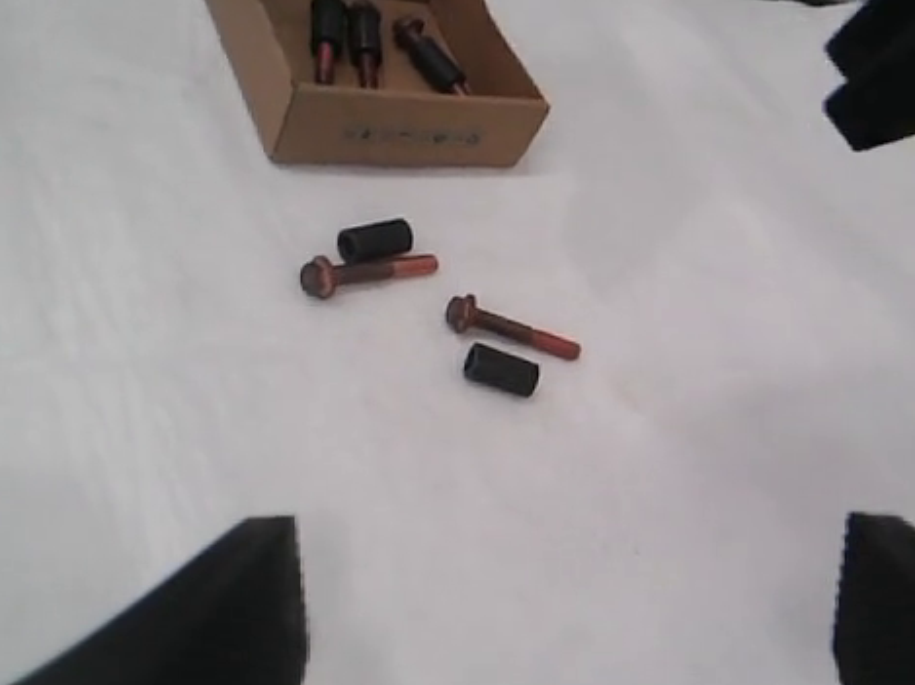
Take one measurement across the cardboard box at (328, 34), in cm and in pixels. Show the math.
Real span ≈ 15.6 cm
Edge pixels: (219, 34), (500, 34)
Apparent span = 500 − 219 = 281 px
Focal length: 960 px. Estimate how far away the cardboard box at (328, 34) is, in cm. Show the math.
Distance = focal length × real span ÷ apparent span = 960 × 15.6 ÷ 281 = 53.3 cm
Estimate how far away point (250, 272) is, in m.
0.434
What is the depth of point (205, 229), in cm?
43.7
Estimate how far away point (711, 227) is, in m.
0.618
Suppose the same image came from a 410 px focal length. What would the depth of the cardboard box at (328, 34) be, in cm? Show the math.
Distance = focal length × real span ÷ apparent span = 410 × 15.6 ÷ 281 = 22.8 cm
